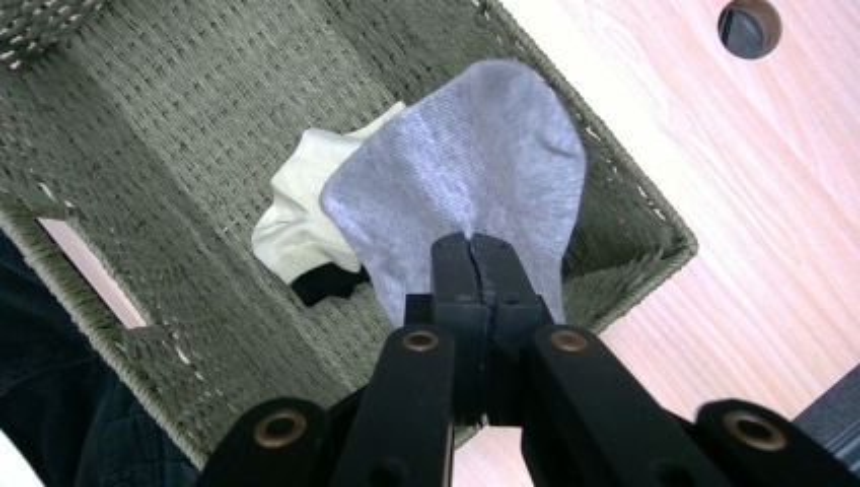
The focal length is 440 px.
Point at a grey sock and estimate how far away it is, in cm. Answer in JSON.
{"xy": [469, 167], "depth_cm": 13.7}
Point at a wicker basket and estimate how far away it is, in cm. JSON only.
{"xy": [169, 96], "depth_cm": 33.0}
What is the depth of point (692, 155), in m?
0.34
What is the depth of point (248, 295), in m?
0.33
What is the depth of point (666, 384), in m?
0.33
